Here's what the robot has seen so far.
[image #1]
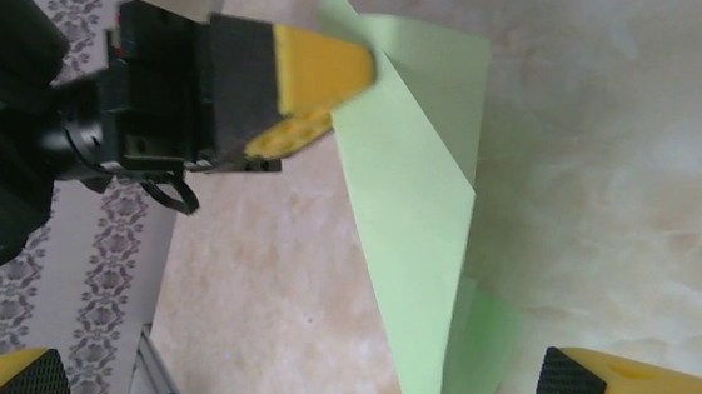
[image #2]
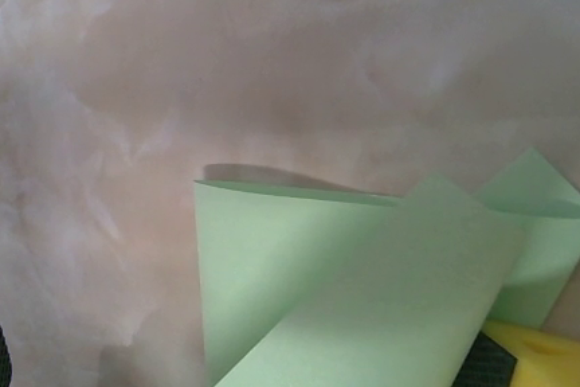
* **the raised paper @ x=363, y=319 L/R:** right
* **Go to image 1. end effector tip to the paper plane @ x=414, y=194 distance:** 0.106 m
